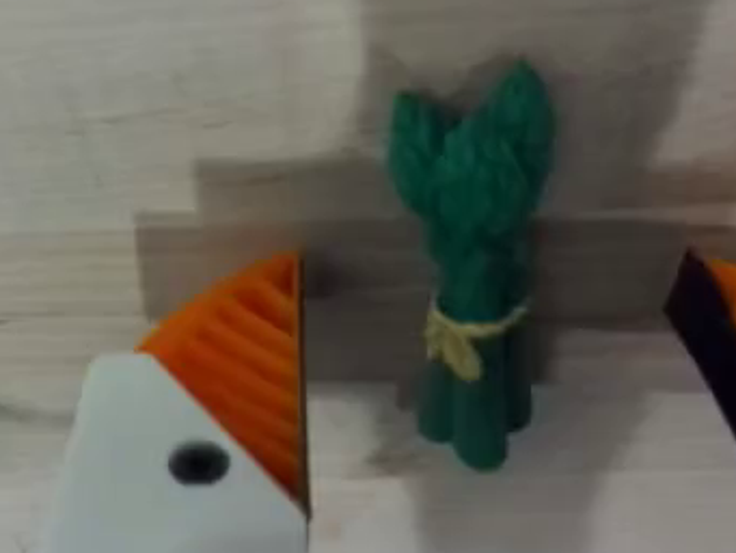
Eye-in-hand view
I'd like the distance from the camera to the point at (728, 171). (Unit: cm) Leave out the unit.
14.7
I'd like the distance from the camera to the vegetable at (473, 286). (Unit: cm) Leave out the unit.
16.8
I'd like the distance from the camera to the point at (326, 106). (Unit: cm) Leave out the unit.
13.7
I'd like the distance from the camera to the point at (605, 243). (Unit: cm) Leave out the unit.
15.4
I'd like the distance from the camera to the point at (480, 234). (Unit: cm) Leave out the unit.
16.0
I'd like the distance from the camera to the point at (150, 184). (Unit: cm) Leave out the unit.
14.3
